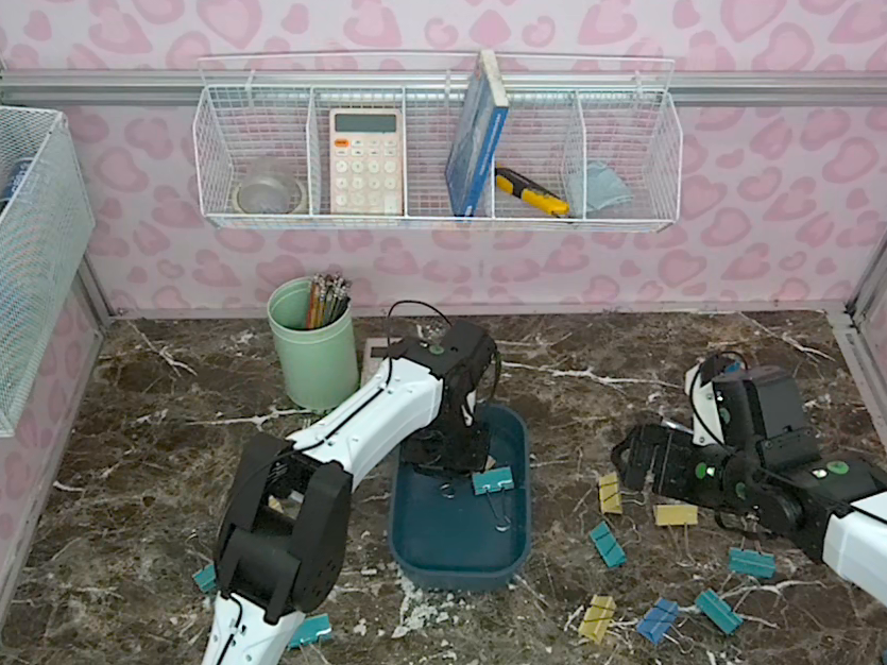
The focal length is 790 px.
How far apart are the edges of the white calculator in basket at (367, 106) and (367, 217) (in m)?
0.133
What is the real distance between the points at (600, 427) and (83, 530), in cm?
68.6
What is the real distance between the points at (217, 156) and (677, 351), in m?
0.704
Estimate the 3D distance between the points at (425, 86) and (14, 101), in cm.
50.2
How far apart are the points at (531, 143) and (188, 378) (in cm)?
58.7
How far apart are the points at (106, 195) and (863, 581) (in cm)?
102.2
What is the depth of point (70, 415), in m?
1.169
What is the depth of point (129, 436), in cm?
109.2
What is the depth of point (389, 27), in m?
0.938
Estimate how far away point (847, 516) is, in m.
0.565
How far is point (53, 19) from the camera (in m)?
0.920
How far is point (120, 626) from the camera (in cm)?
92.1
